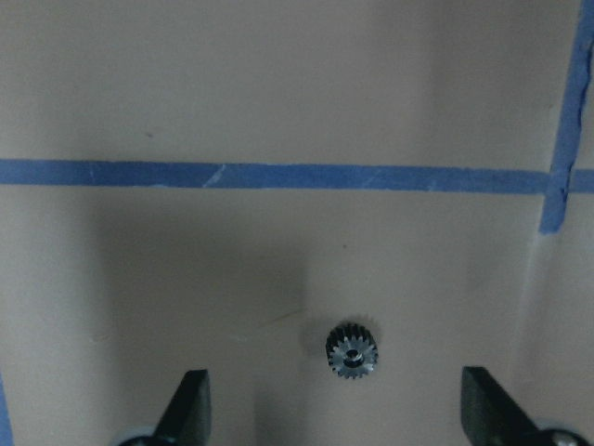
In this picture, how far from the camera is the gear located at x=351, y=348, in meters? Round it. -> about 0.18 m
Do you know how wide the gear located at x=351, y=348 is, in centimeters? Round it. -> about 2 cm
